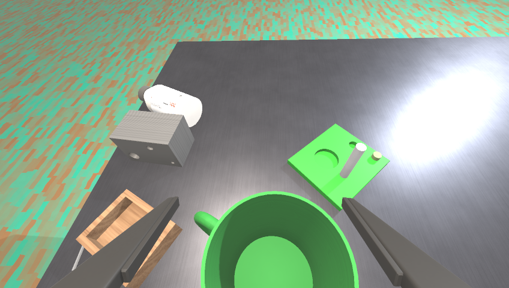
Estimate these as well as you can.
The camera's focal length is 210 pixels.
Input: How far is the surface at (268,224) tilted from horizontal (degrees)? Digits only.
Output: 88
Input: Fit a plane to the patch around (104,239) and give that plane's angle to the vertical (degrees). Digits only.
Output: 90
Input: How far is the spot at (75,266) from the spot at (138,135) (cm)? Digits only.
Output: 16.6
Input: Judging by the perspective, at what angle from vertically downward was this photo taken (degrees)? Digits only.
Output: 37
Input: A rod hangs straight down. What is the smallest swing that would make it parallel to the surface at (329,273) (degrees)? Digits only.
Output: 2
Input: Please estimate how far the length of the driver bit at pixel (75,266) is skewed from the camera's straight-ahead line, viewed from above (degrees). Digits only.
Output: 1
